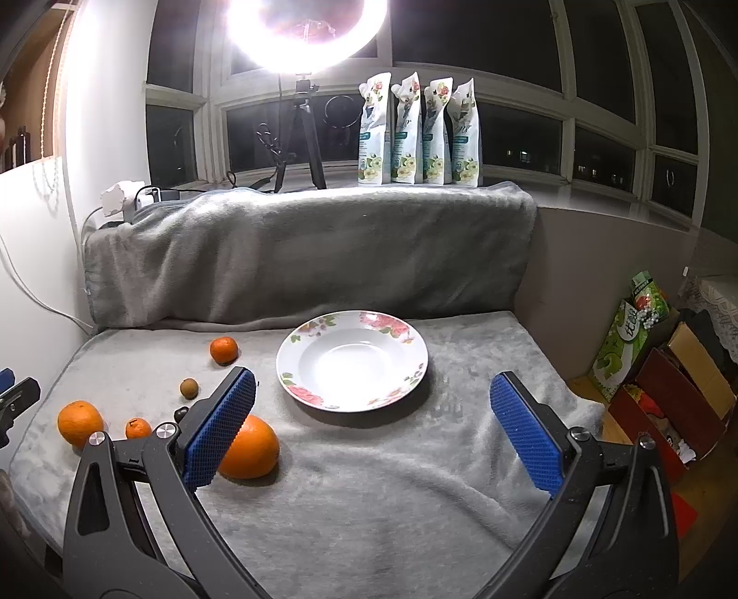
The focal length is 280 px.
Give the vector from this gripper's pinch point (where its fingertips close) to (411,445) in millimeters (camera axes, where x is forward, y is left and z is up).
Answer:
(113, -38, -111)

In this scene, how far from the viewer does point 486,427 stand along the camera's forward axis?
0.817 ft

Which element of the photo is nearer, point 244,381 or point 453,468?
point 244,381

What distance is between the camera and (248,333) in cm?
41.0

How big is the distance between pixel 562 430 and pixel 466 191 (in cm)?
37.4

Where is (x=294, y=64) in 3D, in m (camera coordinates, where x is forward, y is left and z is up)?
(0.337, 0.123, 0.366)

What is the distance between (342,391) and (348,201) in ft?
0.778

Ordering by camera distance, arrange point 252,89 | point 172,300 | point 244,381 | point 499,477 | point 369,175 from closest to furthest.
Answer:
1. point 244,381
2. point 499,477
3. point 172,300
4. point 369,175
5. point 252,89

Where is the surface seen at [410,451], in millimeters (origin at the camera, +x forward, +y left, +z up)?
(235, -38, -151)

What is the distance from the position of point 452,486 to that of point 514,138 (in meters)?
1.311

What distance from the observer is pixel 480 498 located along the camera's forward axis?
0.173 meters

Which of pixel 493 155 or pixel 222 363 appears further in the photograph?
pixel 493 155

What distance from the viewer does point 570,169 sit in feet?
3.363

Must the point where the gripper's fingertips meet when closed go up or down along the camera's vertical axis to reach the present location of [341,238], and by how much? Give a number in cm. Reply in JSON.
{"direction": "up", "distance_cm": 10.7}

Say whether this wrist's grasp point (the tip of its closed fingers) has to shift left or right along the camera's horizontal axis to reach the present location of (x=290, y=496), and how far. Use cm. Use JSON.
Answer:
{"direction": "left", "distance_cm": 7.0}

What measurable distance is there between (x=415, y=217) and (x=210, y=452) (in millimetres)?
355

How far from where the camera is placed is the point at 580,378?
58.6 cm

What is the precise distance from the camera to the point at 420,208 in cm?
36.6

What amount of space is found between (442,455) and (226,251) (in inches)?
14.89

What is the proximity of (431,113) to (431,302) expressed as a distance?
14.52 inches

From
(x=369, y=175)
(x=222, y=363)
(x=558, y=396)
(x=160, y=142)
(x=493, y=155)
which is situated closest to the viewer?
(x=558, y=396)

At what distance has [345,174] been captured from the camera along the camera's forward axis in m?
0.948

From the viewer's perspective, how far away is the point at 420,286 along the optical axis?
41.7cm

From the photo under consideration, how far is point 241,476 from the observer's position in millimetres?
190

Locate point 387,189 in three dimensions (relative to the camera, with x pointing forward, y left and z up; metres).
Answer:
(0.379, -0.024, 0.142)

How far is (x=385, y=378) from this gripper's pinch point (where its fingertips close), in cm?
20.1

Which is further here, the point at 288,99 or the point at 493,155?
the point at 493,155
